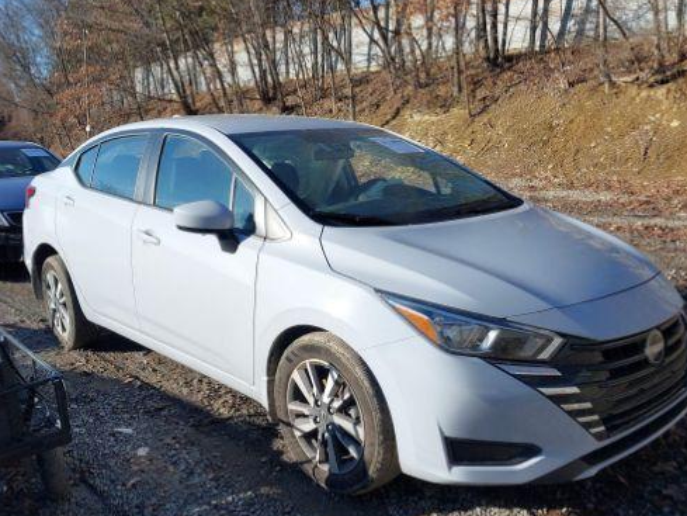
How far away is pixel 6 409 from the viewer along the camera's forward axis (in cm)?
317

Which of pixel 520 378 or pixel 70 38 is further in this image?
pixel 70 38

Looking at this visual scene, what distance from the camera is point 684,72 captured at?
1425 cm

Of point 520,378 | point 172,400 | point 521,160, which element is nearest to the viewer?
point 520,378

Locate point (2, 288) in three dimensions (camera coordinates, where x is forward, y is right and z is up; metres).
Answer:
(7.62, -3.51, -0.32)

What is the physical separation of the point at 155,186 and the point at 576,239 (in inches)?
96.2

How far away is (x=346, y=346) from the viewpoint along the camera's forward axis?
324 cm

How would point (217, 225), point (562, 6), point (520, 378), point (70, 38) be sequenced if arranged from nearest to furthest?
point (520, 378), point (217, 225), point (562, 6), point (70, 38)

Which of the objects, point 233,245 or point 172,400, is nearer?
point 233,245

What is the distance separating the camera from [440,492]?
345 cm

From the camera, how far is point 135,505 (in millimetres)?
3404

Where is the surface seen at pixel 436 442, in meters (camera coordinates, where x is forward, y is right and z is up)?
(3.00, 0.37, -0.73)

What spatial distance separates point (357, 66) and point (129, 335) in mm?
18762

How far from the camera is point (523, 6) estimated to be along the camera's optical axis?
1819 cm

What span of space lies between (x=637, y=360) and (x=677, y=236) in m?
5.54

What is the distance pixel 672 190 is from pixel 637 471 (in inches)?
329

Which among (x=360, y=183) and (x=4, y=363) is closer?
(x=4, y=363)

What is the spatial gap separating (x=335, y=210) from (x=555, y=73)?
46.0 feet

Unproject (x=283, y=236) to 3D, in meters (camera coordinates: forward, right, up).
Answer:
(3.65, -0.29, 0.10)

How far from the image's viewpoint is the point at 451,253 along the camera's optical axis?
3398 millimetres

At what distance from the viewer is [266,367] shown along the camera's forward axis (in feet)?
12.1

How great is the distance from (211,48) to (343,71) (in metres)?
4.15

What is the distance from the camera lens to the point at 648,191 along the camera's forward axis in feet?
36.7
